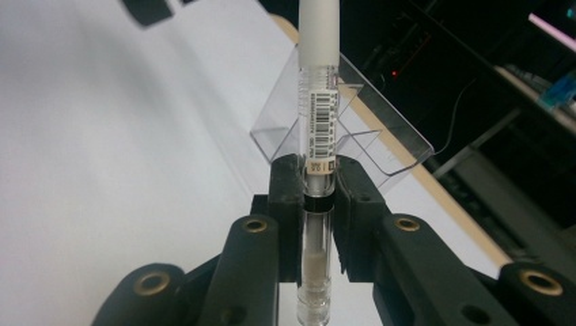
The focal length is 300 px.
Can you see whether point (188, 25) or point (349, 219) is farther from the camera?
Point (188, 25)
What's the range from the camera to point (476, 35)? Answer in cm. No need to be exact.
169 cm
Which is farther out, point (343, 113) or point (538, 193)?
Point (538, 193)
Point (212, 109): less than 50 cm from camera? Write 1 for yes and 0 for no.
1
